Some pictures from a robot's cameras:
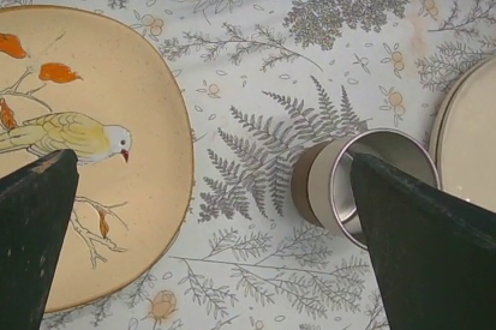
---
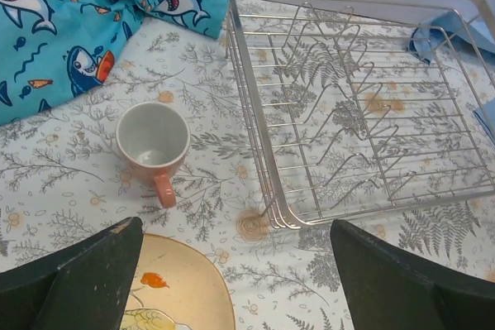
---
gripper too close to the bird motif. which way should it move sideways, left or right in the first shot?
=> right
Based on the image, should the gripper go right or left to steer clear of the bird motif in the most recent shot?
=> right
